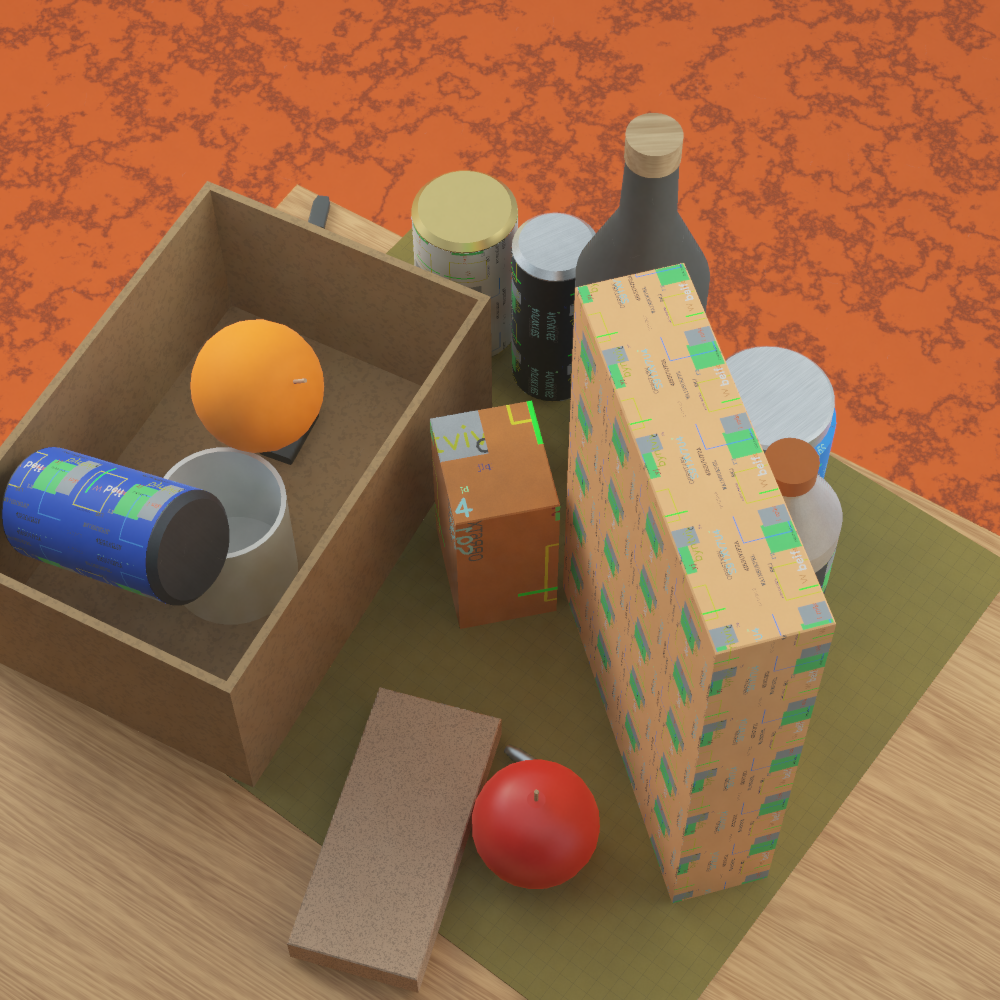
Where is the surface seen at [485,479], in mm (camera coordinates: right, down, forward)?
(-8, -12, 1175)

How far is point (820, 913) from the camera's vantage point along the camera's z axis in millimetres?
1165

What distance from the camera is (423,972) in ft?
3.74

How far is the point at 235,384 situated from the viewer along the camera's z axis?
3.901 feet

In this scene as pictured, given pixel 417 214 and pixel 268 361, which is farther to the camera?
pixel 417 214

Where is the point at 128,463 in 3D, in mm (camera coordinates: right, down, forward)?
(-237, -23, 1325)

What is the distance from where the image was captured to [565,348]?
1.30 m

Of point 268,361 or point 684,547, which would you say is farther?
point 268,361

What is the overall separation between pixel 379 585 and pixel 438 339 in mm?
160

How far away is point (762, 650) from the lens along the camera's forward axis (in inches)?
36.47

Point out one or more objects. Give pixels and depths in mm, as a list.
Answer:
- can (469, 239): 1269 mm

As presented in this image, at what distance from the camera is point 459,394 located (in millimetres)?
1268

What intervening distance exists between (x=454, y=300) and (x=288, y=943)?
0.39 m

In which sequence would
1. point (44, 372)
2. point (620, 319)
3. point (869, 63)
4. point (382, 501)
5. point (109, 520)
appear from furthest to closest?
point (869, 63)
point (44, 372)
point (382, 501)
point (109, 520)
point (620, 319)

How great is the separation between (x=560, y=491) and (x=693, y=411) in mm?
335

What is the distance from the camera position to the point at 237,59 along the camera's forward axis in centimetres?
279.0

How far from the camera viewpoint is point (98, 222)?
2.64 m

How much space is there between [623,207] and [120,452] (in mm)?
396
